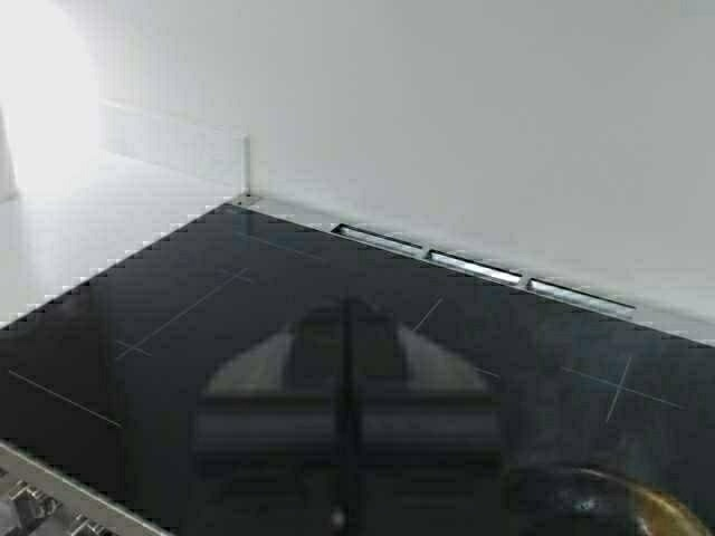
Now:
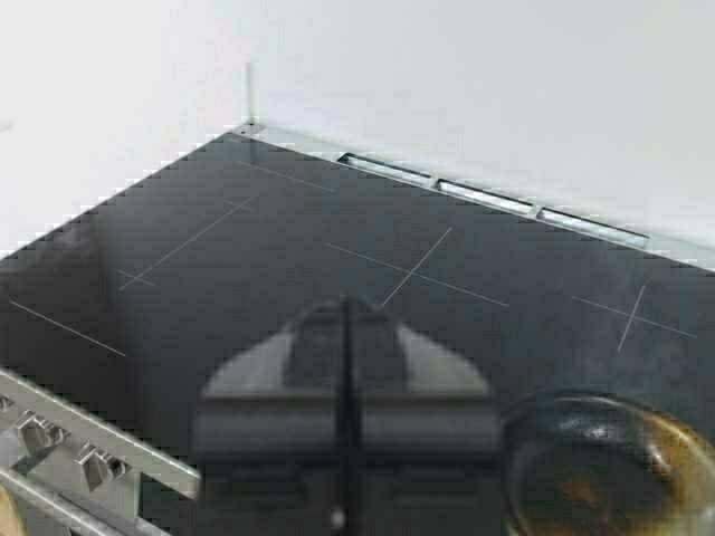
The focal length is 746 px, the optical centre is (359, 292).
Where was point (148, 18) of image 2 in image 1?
[152, 96]
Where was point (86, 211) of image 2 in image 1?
[84, 282]
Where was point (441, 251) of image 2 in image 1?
[434, 322]
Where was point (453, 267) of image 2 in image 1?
[445, 338]
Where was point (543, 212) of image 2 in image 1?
[532, 283]
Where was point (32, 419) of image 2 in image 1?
[26, 490]
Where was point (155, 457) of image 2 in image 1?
[146, 528]
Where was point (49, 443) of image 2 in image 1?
[41, 514]
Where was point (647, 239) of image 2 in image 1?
[636, 310]
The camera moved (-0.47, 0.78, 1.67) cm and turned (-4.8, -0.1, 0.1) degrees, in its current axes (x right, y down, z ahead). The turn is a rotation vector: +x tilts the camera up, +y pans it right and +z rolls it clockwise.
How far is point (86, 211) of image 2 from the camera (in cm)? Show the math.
Match in image 1: (84, 282)
Lens distortion: small
With the camera's turn undone = (84, 282) rotated by (4.8, 0.1, -0.1) degrees = (84, 220)
Parallax in y = 220 - 211 = 9 px, too small to triangulate
Depth by eye: about 86.5 cm
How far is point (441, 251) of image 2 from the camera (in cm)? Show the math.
Match in image 1: (434, 322)
Lens distortion: small
With the camera's turn undone = (434, 322) rotated by (4.8, 0.1, -0.1) degrees = (435, 259)
Parallax in y = 259 - 251 = 8 px, too small to triangulate
Depth by eye: about 82.9 cm
